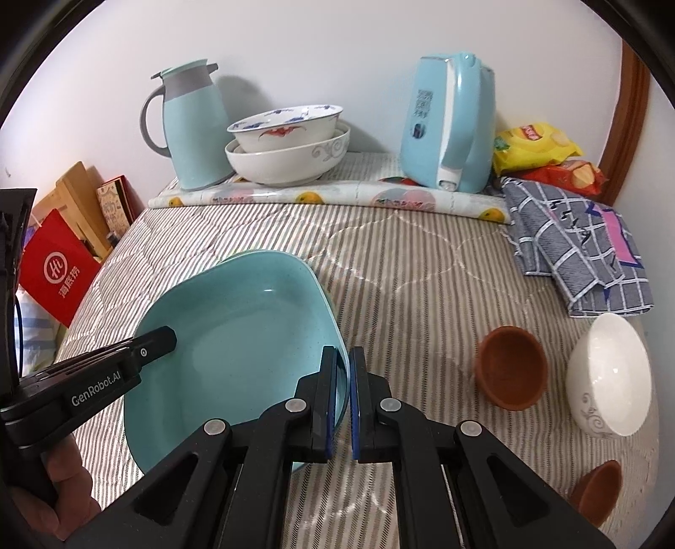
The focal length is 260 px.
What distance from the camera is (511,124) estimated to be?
1.134ft

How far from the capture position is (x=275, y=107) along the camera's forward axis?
1.309 ft

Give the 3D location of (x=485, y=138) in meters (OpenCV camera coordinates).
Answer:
(0.196, -0.205, 0.275)

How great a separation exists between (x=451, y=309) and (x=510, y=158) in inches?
11.37

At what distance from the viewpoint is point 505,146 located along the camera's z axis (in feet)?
1.031

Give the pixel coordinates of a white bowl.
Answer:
(608, 376)

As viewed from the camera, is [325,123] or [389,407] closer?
[389,407]

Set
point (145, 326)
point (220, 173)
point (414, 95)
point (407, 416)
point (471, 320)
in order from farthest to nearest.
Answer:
point (220, 173) > point (414, 95) > point (471, 320) > point (145, 326) > point (407, 416)

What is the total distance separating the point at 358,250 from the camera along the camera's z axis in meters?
0.288

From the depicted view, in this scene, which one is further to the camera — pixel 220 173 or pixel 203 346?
pixel 220 173

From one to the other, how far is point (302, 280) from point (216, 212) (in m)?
0.283

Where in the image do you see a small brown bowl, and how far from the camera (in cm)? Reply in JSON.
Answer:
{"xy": [511, 372], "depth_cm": 18.2}

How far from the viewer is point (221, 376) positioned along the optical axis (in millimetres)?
147

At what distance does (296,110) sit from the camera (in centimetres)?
39.1

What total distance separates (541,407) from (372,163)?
1.409 ft

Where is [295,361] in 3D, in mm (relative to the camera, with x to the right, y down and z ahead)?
(-27, 42, 143)

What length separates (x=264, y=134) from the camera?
0.283 m

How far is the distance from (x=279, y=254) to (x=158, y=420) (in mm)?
138

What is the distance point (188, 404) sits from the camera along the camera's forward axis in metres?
0.137
